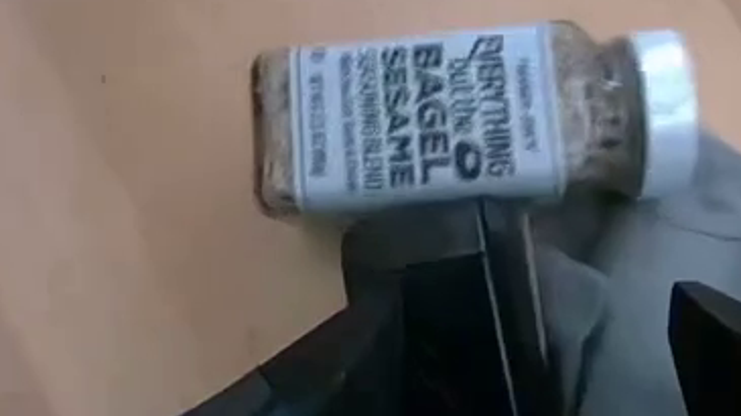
### how much do i slide the jaws over and up or down so they're lined up on the dark tin at column 467, row 372
A rough figure will do.
10 mm to the left, then 11 mm down

